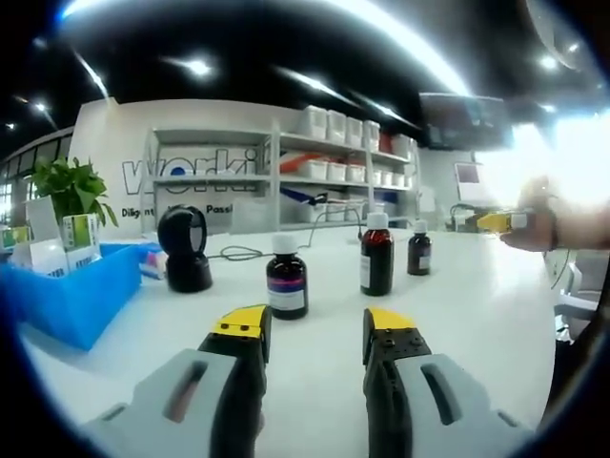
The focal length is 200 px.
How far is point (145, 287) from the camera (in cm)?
25.1
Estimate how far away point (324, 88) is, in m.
2.04
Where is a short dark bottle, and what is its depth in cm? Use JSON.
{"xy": [420, 245], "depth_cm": 32.1}
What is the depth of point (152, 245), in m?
0.32
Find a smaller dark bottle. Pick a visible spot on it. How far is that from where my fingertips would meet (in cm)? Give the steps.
Where the fingertips would meet: pixel (306, 304), depth ≈ 12.4 cm
Smaller dark bottle: pixel (287, 269), depth ≈ 20.8 cm
Ahead = object depth - fingertip depth = 20.8 - 12.4 = 8.4 cm
Right of the fingertips ≈ -2.2 cm
Down from the fingertips ≈ -0.5 cm
Straight-line distance = sqrt(ahead^2 + right^2 + down^2) = sqrt(8.4^2 + (-2.2)^2 + (-0.5)^2) = 8.7 cm
